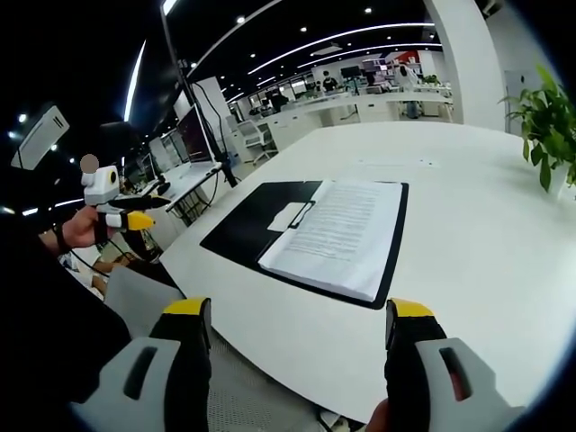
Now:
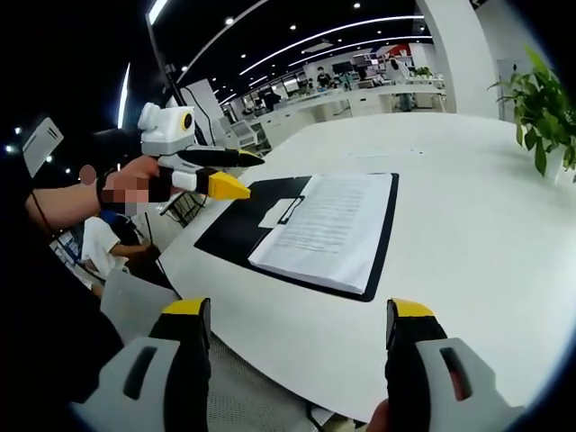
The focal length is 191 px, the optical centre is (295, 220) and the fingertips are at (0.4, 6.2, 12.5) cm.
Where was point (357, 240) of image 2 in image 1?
[368, 248]
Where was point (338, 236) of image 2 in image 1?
[350, 243]
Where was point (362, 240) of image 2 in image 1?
[373, 249]
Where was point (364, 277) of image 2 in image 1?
[375, 285]
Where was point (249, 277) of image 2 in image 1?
[258, 280]
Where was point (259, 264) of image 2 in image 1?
[269, 267]
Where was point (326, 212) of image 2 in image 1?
[337, 219]
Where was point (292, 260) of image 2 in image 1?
[304, 265]
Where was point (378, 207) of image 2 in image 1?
[389, 216]
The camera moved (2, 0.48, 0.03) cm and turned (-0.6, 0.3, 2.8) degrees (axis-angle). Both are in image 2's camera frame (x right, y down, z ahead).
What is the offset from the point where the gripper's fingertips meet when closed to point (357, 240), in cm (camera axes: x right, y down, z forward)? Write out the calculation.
Same point in image 1: (368, 248)
Lens distortion: too large to triangulate
Depth ≈ 28.5 cm
Right of the camera ≈ 9.6 cm
Down from the camera ≈ 3.2 cm
From the fingertips = (right, down, depth) - fingertips = (9.6, 3.2, 28.5) - (0.4, 6.2, 12.5) = (9.2, -3.0, 16.0) cm
Between the fingers? no
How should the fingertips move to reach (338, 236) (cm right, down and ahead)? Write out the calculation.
Same point in image 1: (350, 243)
Lens distortion: small
With the camera's turn undone = (350, 243) rotated by (0.6, -0.3, -2.8) degrees = (350, 238)
Disparity in x = 350 - 338 = 12 px
Pixels from centre = 350 - 295 = 55 px
Depth = (focal length × move right - pixels from centre × move ahead) / disparity = (191 × 2 - 55 × 0.03) / 12 = (382 - 1.65) / 12 = 380.35 / 12 = 31.7 cm
Right of the camera ≈ 7.3 cm
Down from the camera ≈ 2.7 cm
From the fingertips = (right, down, depth) - fingertips = (7.3, 2.7, 31.7) - (0.4, 6.2, 12.5) = (6.9, -3.5, 19.2) cm
Between the fingers? no
